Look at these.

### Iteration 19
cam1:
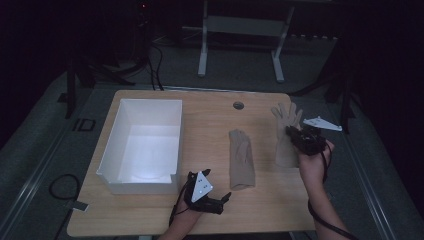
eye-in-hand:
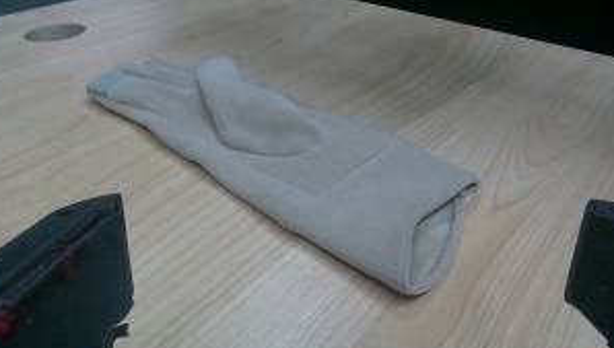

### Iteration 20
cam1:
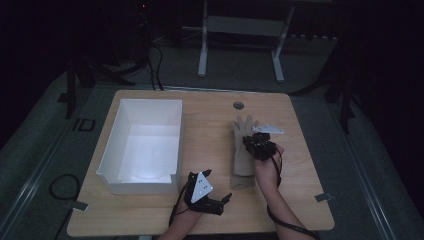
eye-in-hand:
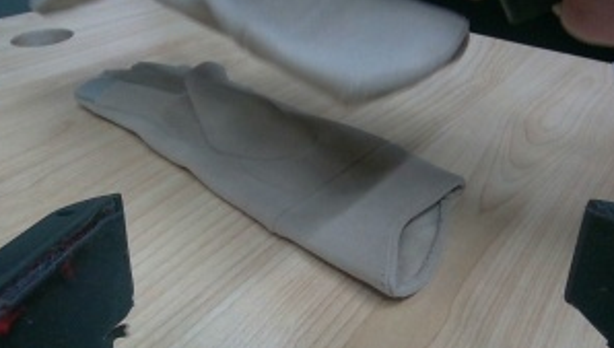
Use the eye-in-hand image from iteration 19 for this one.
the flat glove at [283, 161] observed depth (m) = 0.229
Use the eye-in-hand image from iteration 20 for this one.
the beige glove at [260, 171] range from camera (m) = 0.228
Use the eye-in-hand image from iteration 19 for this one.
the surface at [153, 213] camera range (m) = 0.199
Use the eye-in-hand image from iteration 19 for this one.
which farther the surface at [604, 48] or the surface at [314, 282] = surface at [604, 48]
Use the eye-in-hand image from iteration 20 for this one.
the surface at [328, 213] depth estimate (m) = 0.201
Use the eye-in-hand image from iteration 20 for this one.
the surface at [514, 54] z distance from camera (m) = 0.367
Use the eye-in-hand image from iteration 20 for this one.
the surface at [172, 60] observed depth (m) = 0.350
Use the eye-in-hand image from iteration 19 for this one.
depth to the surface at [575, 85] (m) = 0.309
